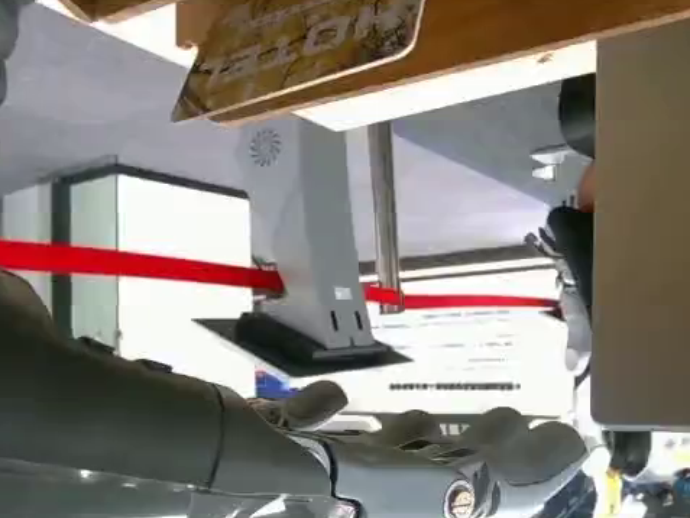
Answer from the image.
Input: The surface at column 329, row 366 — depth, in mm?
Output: Roughly 1326 millimeters
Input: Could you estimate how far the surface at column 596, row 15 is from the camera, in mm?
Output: Roughly 125 millimeters
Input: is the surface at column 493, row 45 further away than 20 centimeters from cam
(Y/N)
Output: N
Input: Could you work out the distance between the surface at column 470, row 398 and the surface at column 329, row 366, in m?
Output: Roughly 5.780 meters
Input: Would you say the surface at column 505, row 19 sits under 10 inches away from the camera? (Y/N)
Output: Y
